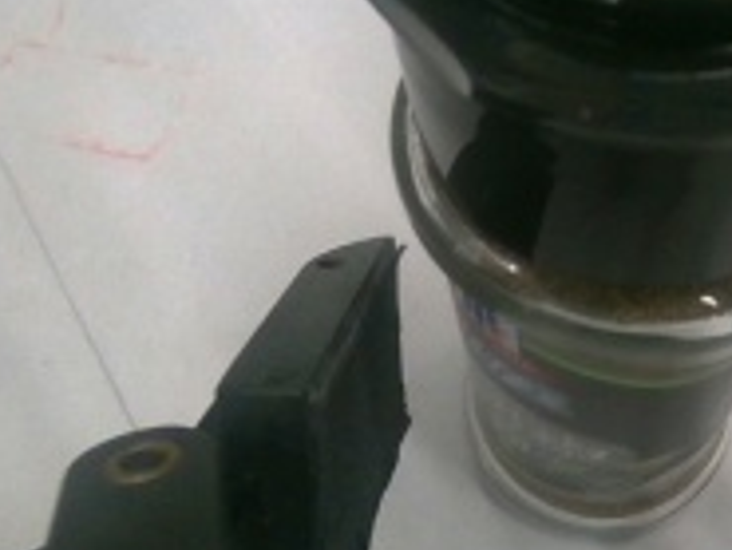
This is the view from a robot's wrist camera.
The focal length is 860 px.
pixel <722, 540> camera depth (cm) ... 12.4
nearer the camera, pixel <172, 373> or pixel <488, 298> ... pixel <488, 298>
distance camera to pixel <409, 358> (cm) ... 14.9
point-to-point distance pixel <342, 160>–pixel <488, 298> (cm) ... 11.5
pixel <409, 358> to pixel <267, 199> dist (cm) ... 4.4
